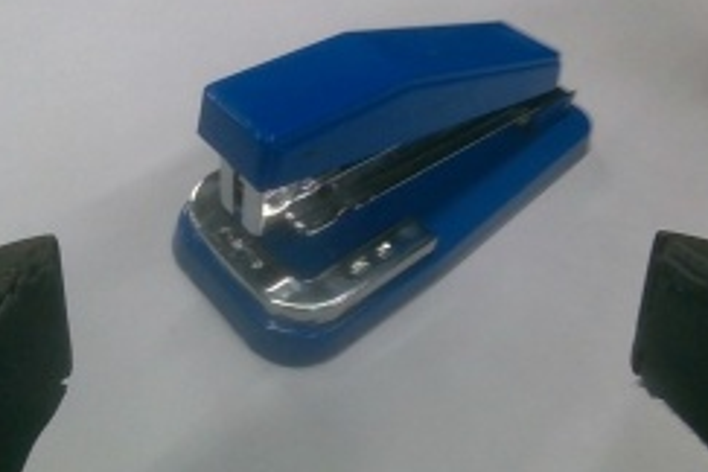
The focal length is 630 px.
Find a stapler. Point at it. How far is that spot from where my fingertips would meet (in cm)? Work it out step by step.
Where the fingertips would meet: at (340, 263), depth: about 11.4 cm
Stapler: at (391, 135), depth: about 14.4 cm
Ahead = object depth - fingertip depth = 14.4 - 11.4 = 3.0 cm
Right of the fingertips: about 1.4 cm
Down from the fingertips: about -2.7 cm
Distance = sqrt(ahead^2 + right^2 + down^2) = sqrt(3.0^2 + 1.4^2 + (-2.7)^2) = 4.3 cm
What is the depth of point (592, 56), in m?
0.243
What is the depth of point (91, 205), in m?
0.182
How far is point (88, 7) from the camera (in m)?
0.250
